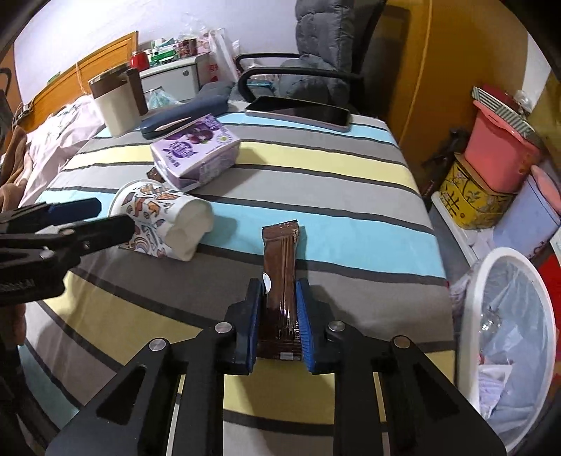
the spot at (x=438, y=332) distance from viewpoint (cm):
10.3
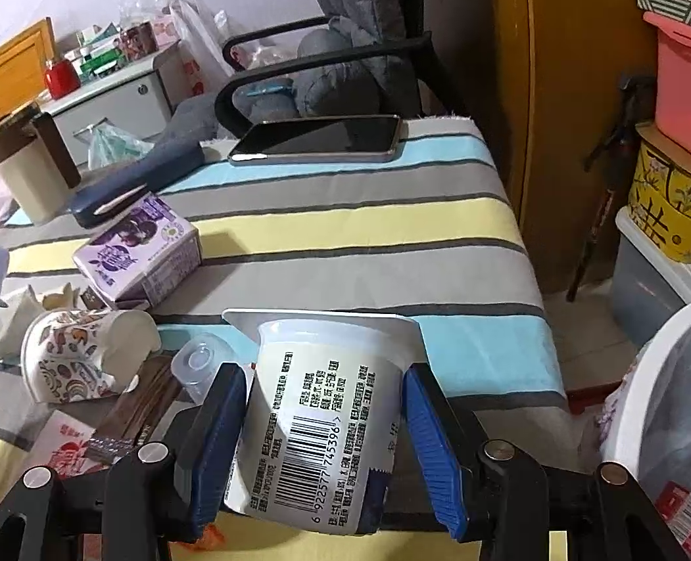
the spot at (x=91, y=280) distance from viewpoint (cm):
20.1
